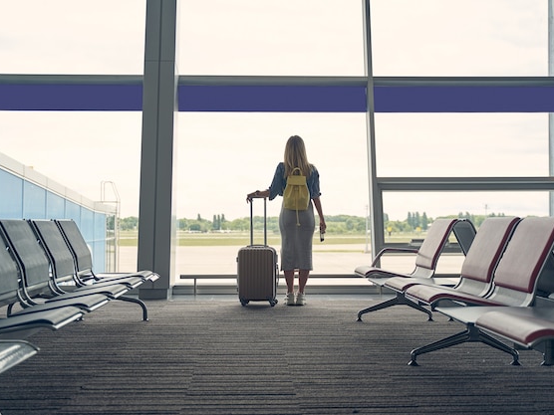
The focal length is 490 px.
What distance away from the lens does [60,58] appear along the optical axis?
5.06 m

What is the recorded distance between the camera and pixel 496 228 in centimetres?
267

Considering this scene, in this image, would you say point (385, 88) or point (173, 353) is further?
point (385, 88)

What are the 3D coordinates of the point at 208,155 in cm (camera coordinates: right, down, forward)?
(-73, -55, 523)

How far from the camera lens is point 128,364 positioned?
2.29 m

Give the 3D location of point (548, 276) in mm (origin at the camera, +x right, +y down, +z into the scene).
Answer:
(1385, 351, 2517)

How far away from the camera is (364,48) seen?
5.18 meters

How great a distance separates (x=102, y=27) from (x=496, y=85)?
13.8 ft

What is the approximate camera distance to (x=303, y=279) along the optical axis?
13.9 feet

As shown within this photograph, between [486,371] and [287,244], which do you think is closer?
[486,371]

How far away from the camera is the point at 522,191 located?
5.04 m

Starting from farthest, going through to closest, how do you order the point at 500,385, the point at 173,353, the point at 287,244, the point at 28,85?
the point at 28,85
the point at 287,244
the point at 173,353
the point at 500,385

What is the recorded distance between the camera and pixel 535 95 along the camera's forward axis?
5179mm

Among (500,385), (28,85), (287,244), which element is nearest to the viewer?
(500,385)

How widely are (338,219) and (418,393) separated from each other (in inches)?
133

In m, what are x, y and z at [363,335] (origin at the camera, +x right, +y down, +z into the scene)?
(0.52, 0.77, 2.95)

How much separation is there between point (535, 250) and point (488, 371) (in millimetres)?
577

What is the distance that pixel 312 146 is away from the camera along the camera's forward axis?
5.20 m

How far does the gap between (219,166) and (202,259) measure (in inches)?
39.0

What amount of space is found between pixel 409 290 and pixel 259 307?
5.78ft

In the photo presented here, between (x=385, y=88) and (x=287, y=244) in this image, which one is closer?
(x=287, y=244)

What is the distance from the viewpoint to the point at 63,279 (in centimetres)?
303

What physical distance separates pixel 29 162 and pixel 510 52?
531 cm
